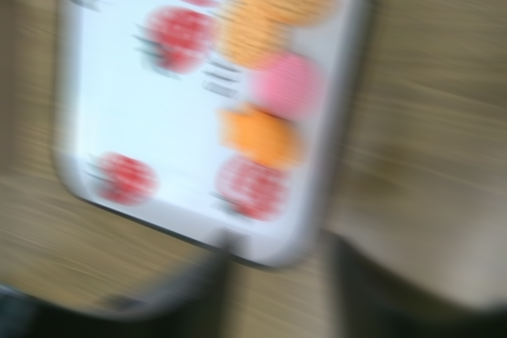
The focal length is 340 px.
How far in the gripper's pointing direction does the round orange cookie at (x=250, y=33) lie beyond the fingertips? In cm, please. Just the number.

16.5

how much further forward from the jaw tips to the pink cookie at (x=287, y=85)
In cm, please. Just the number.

13.7

